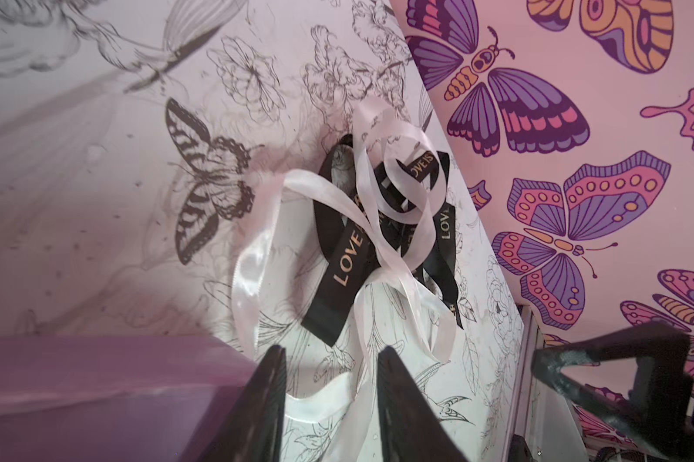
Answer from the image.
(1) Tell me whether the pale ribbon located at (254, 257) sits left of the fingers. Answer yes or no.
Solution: Yes.
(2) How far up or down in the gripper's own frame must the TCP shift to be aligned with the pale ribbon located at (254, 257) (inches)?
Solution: The up/down offset of the pale ribbon located at (254, 257) from the tool axis, in the tool frame, is 1.0 inches down.
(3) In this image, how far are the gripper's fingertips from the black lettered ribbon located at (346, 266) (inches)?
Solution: Measured at the fingertips, my distance to the black lettered ribbon located at (346, 266) is 4.4 inches.
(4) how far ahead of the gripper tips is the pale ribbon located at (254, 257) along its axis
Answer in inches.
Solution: Counting only the direction the gripper points, the pale ribbon located at (254, 257) is ahead of the jaw tips by 3.3 inches.
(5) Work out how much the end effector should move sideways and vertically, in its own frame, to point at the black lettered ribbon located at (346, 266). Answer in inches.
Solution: Aligning the claw with the black lettered ribbon located at (346, 266) in the end effector's frame takes 0.3 inches to the right and 1.8 inches down.
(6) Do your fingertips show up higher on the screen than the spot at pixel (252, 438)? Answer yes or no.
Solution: Yes.
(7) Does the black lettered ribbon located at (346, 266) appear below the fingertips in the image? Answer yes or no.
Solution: No.
